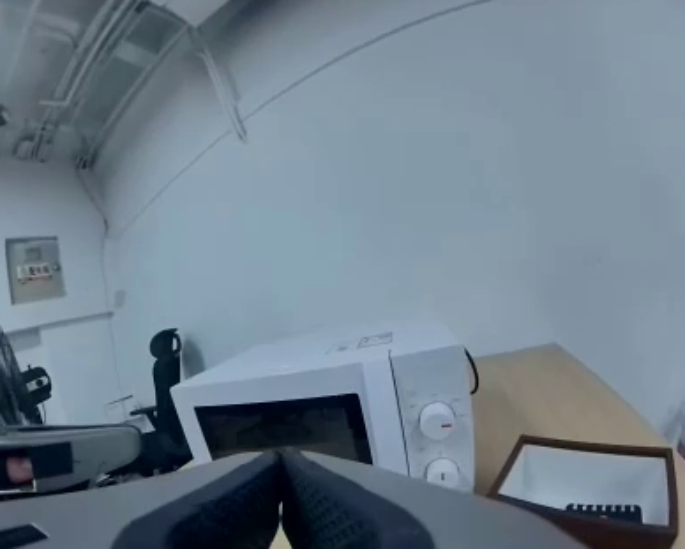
Which is more close to camera, the oven located at [325, 403] or the point at [212, 285]? -> the oven located at [325, 403]
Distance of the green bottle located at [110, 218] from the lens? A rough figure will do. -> not in frame
